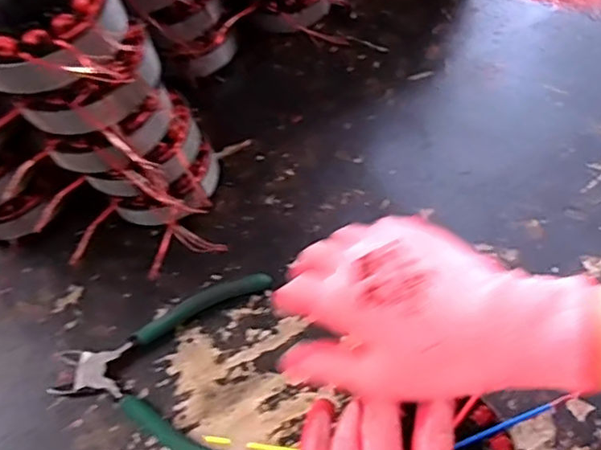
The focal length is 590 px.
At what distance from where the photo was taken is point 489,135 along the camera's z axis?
47.4 centimetres

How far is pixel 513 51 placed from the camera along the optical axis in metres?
0.51

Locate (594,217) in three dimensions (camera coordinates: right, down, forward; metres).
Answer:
(0.222, -0.006, 0.429)

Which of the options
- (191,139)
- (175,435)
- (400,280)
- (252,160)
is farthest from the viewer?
(252,160)

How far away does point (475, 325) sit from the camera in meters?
0.26

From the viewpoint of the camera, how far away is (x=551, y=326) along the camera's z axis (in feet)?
0.80

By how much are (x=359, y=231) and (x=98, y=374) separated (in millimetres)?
212

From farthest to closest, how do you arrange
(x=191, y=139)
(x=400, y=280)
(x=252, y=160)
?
1. (x=252, y=160)
2. (x=191, y=139)
3. (x=400, y=280)

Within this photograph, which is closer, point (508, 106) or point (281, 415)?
point (281, 415)

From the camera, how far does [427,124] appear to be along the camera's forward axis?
19.17 inches

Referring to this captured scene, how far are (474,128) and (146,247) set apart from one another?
10.99 inches

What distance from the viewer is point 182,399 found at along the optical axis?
16.03 inches

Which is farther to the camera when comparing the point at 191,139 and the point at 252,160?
the point at 252,160

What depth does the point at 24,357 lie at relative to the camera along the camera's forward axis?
434 mm

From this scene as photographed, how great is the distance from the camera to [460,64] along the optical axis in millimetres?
521

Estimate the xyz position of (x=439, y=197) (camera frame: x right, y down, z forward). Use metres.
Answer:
(0.109, -0.022, 0.456)

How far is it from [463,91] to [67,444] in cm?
40.0

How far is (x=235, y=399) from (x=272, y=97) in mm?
265

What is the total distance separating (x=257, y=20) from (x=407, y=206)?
23.4cm

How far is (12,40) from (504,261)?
336 millimetres

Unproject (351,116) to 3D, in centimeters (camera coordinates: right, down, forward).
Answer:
(4.5, -9.4, 50.8)

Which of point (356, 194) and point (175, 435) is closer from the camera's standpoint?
point (175, 435)

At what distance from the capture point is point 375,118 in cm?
50.2
